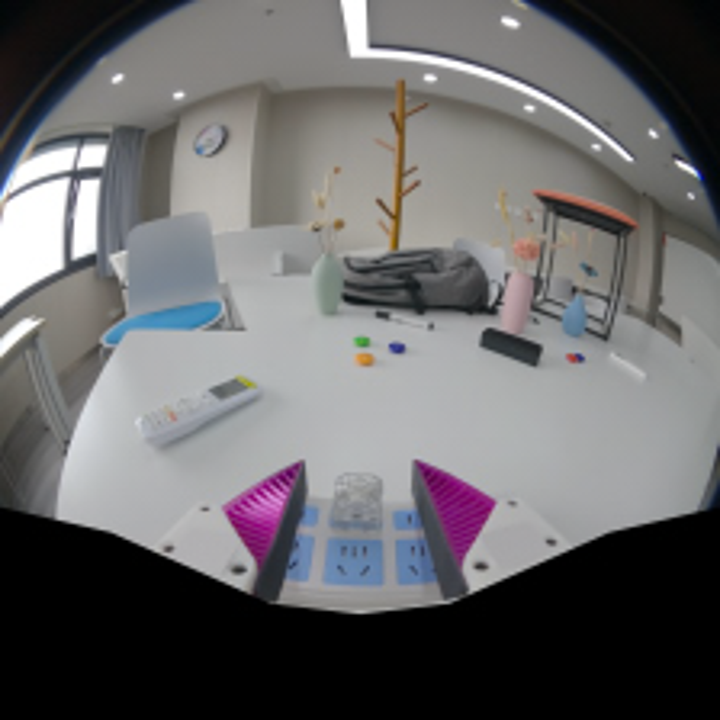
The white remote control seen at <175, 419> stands 28 mm high.
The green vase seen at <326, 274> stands 141 mm high.
